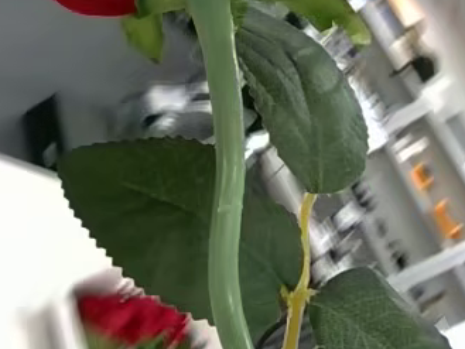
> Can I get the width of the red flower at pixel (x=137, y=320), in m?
Approximately 0.057 m.
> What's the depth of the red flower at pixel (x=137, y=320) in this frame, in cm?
Approximately 71.6 cm.
